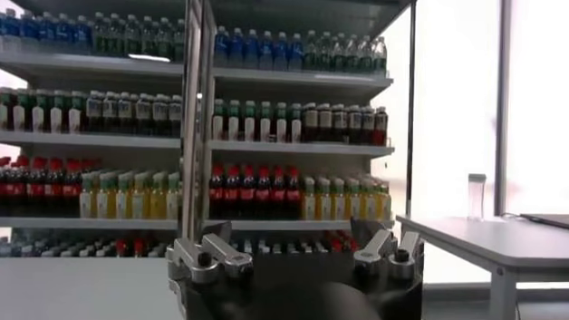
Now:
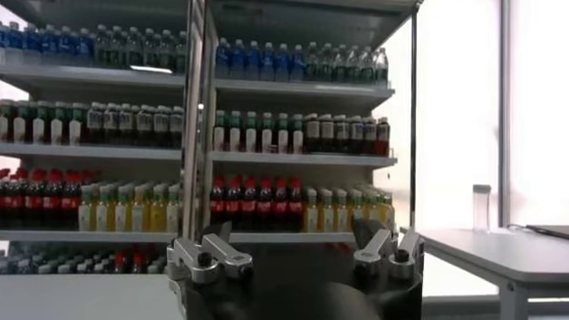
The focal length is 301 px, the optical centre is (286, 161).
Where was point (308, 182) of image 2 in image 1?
[306, 171]
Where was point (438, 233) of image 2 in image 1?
[433, 221]
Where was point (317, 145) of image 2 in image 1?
[315, 134]
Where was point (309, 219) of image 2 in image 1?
[307, 207]
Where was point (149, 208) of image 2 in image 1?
[149, 195]
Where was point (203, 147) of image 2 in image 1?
[202, 136]
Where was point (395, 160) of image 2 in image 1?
[392, 149]
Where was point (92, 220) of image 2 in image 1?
[93, 207]
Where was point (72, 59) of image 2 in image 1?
[70, 47]
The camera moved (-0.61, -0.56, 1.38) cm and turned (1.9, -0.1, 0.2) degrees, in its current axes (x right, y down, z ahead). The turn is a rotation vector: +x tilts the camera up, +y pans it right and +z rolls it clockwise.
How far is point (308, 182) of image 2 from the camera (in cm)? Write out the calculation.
In image 1: (306, 171)
Lens distortion: small
Without the rotation = (306, 171) rotated by (-1.9, 0.1, -0.2) degrees = (307, 181)
Disparity in x = 307 - 308 = -1 px, too small to triangulate
Estimated depth ~ 170.5 cm
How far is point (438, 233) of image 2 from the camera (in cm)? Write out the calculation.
In image 1: (433, 221)
Lens distortion: small
Without the rotation = (433, 221) rotated by (-1.9, 0.1, -0.2) degrees = (435, 231)
Disparity in x = 435 - 438 = -3 px, too small to triangulate
Estimated depth ~ 114.5 cm
